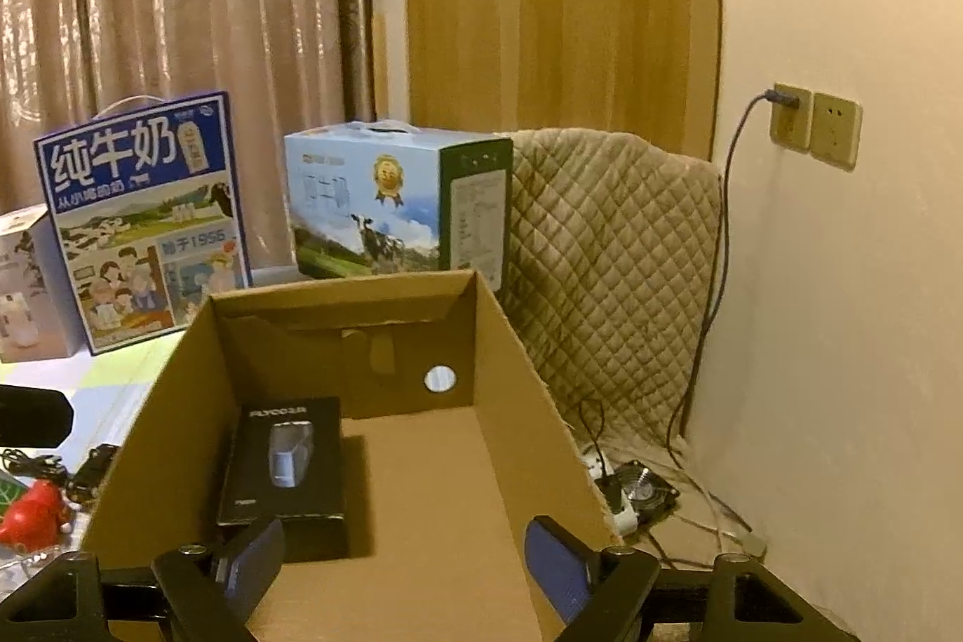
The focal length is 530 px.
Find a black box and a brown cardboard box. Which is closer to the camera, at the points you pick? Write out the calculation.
Black box: at (286, 457), depth ≈ 34.9 cm
Brown cardboard box: at (446, 476), depth ≈ 39.4 cm
Compare the depths: 34.9 < 39.4
Closer: black box
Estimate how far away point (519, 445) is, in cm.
31.1
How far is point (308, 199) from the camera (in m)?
0.635
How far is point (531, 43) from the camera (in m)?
0.587
